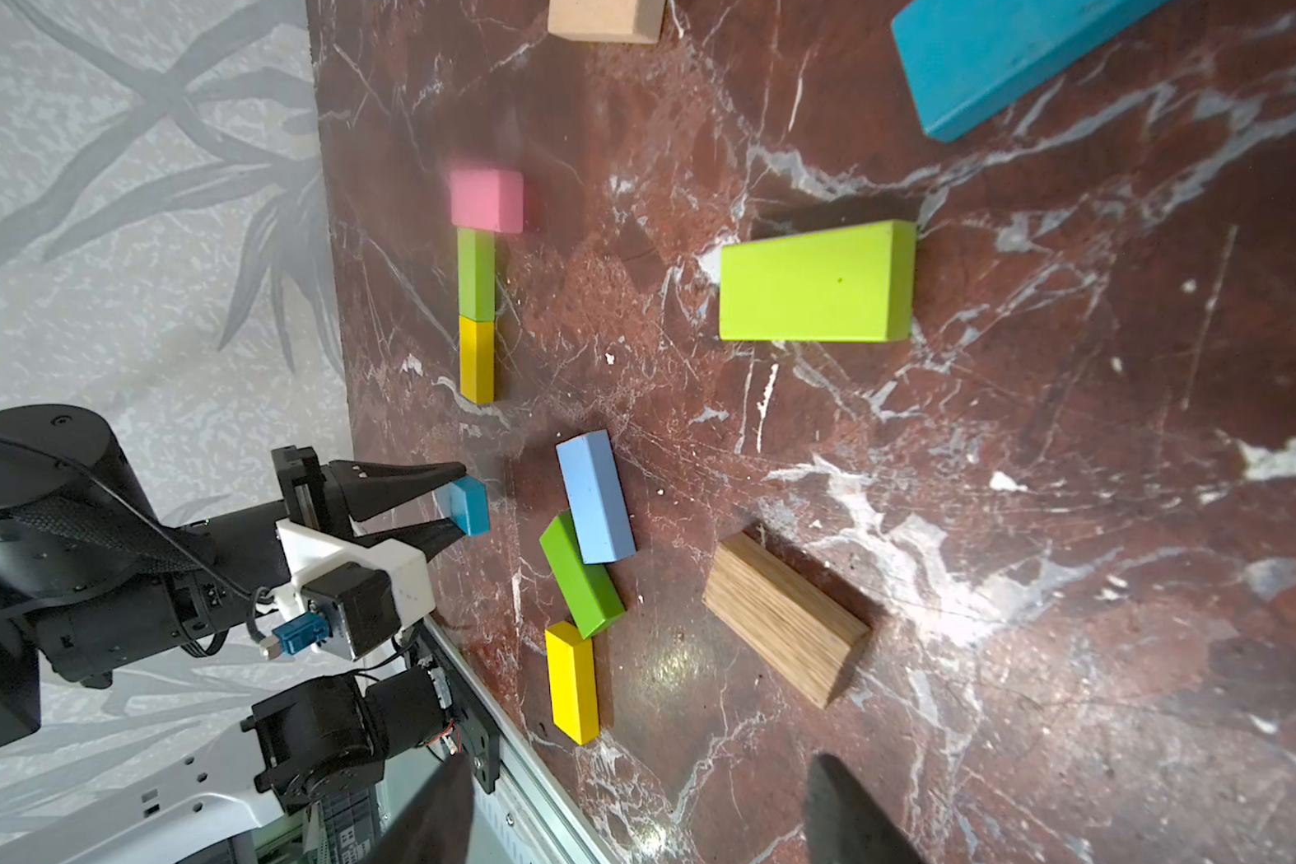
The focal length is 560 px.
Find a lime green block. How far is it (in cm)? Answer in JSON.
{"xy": [822, 286], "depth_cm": 16.6}
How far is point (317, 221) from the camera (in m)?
0.627
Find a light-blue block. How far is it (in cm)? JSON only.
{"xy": [1003, 21], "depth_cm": 12.4}
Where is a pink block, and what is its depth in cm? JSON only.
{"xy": [487, 190], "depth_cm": 30.4}
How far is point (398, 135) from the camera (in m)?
0.416
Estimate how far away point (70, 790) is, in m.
0.635
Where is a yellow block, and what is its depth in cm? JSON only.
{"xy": [569, 650], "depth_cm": 32.1}
